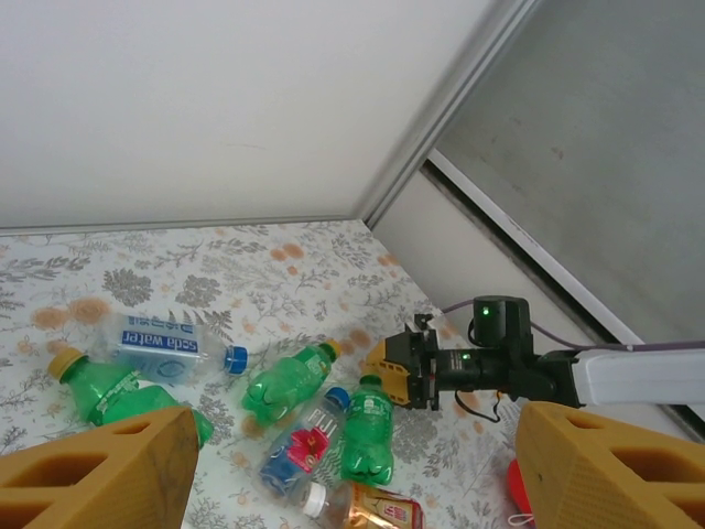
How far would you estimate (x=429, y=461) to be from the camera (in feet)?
1.96

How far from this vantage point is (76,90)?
0.49m

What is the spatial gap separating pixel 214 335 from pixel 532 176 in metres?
0.68

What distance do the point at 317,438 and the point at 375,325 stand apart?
31.5 cm

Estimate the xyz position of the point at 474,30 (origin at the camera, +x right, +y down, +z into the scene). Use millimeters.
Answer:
(249, -461, 846)

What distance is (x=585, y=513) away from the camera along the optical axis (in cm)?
6.8

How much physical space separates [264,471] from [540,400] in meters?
0.32

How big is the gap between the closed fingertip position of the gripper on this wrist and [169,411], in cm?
3.9

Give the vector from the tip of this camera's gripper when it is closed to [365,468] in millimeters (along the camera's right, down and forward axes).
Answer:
(18, 195, 393)

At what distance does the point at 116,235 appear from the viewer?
596mm

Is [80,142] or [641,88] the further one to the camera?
[641,88]

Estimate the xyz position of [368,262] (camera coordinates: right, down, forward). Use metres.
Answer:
(0.043, -0.004, 0.894)

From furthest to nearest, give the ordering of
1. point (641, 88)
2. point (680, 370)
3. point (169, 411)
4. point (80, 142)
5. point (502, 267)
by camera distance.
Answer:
1. point (502, 267)
2. point (641, 88)
3. point (80, 142)
4. point (680, 370)
5. point (169, 411)

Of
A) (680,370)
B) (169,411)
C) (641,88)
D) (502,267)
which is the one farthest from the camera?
(502,267)

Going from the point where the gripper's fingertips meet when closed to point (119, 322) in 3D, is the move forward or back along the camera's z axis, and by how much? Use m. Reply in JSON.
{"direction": "forward", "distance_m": 0.347}

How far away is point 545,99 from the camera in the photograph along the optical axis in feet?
2.71

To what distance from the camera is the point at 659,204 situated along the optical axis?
735 mm

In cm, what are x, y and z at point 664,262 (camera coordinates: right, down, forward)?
(54.6, -0.3, 74.0)

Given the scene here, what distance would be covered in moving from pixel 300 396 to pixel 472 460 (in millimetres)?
309

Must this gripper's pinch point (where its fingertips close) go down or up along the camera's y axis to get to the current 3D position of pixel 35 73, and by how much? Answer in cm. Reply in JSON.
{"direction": "up", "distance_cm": 23.7}

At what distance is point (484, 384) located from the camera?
0.57m

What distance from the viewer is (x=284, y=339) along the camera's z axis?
0.62m

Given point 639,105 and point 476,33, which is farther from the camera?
point 476,33

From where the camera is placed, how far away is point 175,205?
0.71 meters

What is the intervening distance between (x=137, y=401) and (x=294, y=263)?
0.40 meters

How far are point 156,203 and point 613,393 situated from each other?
2.198 ft
